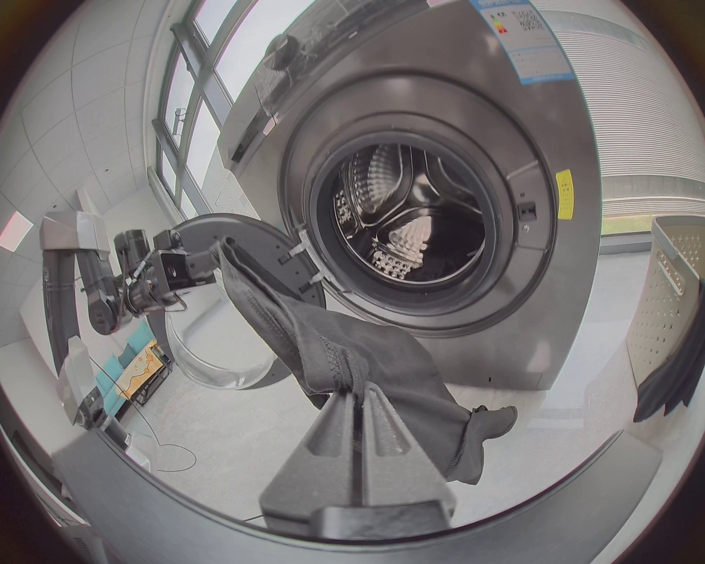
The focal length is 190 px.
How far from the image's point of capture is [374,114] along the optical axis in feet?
0.612

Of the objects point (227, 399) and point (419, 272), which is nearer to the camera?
point (419, 272)

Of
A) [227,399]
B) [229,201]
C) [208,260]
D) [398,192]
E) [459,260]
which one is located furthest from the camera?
[229,201]

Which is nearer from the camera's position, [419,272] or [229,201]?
[419,272]

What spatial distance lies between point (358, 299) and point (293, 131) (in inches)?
13.98

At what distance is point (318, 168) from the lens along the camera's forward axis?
0.884 feet

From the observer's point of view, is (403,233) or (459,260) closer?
(459,260)

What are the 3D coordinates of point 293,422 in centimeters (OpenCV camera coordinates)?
(-22.0, 52.2, 59.2)

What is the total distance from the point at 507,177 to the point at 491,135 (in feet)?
0.163

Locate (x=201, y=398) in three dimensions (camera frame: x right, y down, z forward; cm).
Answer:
(-101.6, 78.8, 94.1)

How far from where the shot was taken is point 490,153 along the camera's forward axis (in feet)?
0.506

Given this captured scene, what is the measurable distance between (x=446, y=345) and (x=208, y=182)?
8.340ft

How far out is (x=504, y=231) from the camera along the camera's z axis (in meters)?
0.195

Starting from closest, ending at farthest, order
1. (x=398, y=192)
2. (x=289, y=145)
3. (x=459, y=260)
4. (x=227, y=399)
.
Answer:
1. (x=289, y=145)
2. (x=459, y=260)
3. (x=398, y=192)
4. (x=227, y=399)

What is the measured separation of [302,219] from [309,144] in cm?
14.8

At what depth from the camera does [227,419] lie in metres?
0.714

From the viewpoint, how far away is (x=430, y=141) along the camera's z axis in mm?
176

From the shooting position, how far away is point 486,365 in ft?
1.145

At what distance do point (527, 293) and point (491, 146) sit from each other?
8.03 inches

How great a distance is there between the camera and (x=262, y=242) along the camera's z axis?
0.351 m

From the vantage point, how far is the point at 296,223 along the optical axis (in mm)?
383

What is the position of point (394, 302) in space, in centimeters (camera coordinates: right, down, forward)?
(8.7, 4.3, 39.1)

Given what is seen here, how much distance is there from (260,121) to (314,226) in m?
0.213
